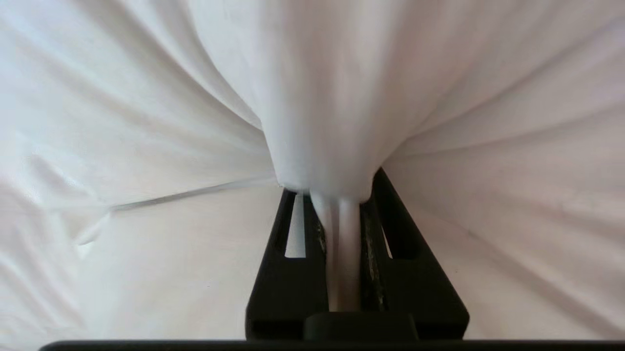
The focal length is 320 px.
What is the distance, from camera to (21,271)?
0.849 feet

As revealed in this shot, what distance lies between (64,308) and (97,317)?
0.103 ft

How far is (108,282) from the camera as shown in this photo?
25.7 cm

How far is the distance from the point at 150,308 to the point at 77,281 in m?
0.071

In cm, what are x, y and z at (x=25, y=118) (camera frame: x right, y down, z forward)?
(-20.9, -4.3, 22.6)

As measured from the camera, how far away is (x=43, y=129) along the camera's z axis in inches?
8.99

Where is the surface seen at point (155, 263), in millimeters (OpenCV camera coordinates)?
(-123, 67, 244)

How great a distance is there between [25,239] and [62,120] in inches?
4.28

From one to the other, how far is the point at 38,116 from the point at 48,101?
16 mm

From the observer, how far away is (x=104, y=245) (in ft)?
0.824

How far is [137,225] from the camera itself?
0.243 m

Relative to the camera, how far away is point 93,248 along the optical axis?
0.830ft

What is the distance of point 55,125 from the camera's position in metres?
0.226

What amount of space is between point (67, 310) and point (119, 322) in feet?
0.170

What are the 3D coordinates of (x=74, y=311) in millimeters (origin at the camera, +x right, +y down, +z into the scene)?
(-206, 116, 269)

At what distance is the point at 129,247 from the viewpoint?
24.7 centimetres

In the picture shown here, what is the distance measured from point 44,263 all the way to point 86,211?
0.063 metres

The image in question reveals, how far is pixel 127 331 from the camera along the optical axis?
0.845 feet
